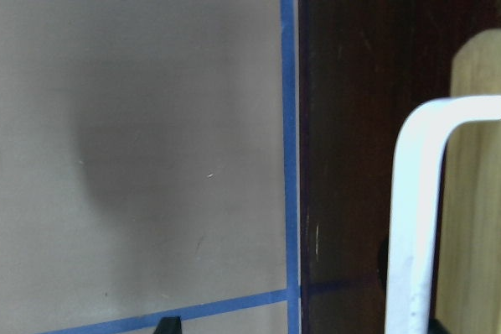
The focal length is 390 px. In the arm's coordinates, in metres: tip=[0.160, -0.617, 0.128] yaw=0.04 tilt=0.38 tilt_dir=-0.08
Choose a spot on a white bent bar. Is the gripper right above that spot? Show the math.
White bent bar: pixel (426, 132)
Going straight down, the gripper lands at: (216, 215)
Offset right in the image ≈ 0.026 m
Offset up in the image ≈ 0.067 m
Image right, in the arm's axes = (cos(yaw), sin(yaw)) = (cos(0.04), sin(0.04)) = (0.999, 0.040)
Image up, in the arm's axes = (-sin(yaw), cos(yaw)) = (-0.040, 0.999)
Move = offset right × image right + offset up × image up = 0.026 × (0.999, 0.040) + 0.067 × (-0.040, 0.999) = (0.023, 0.068) m
New position = tip + move = (0.160, -0.617) + (0.023, 0.068) = (0.183, -0.549) m
Length of the move = √(0.023² + 0.068²) = 0.072 m
Lined up (within 0.02 m)? 0.072 ≥ 0.02, so no
